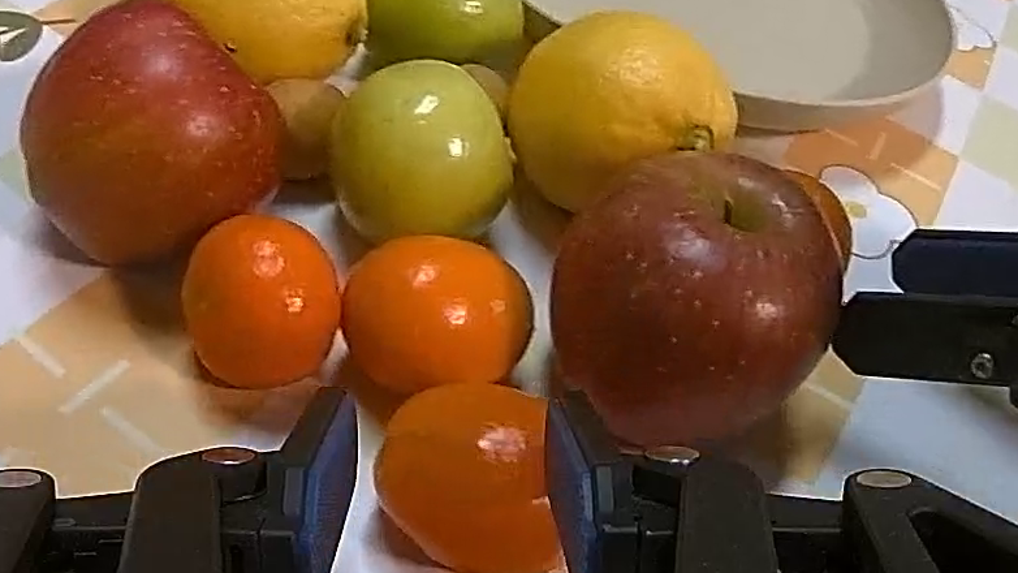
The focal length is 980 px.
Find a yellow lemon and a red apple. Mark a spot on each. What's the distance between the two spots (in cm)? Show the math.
Yellow lemon: at (620, 87), depth ≈ 22.7 cm
Red apple: at (693, 281), depth ≈ 17.2 cm
Difference in the image plane ≈ 4.0 cm
Depth difference = 22.7 − 17.2 = 5.5 cm
Straight-line distance = √(difference in the image plane² + depth difference²) = √(4.0² + 5.5²) = 6.8 cm
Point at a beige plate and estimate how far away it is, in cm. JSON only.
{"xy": [823, 22], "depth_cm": 36.6}
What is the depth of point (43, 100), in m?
0.203
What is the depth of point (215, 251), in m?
0.198
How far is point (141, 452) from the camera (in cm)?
19.6
